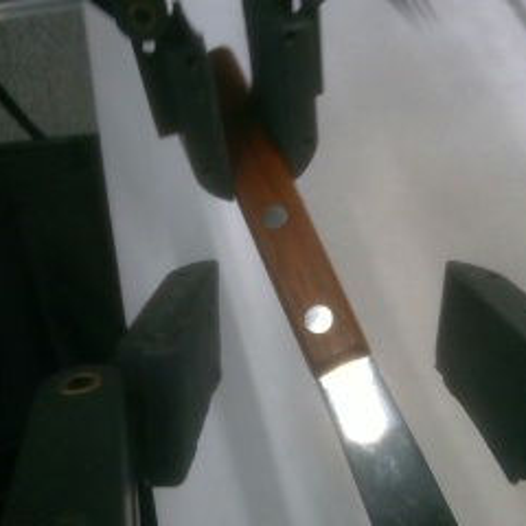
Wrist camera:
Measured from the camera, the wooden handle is four inches away.
